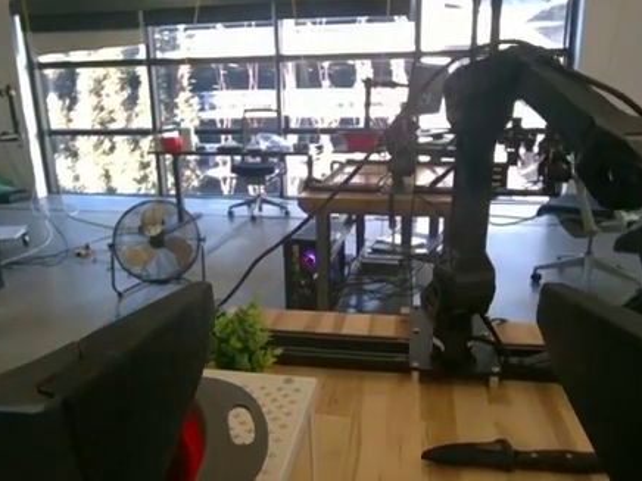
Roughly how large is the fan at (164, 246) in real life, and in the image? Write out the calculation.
True size ≈ 56.5 cm
Opposite edges: (120, 220), (193, 264)
Size in the image = √((193 − 120)² + (264 − 220)²) = 85 px
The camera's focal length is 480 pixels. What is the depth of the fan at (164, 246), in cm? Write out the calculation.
Distance from the camera = focal length × true size ÷ size in the image = 480 × 56.5 ÷ 85 = 319.1 cm
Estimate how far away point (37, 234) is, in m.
3.997
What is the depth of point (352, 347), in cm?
73.0
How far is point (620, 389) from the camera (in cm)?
8.1
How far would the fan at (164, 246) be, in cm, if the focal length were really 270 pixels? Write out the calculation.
Distance from the camera = focal length × true size ÷ size in the image = 270 × 56.5 ÷ 85 = 179.5 cm
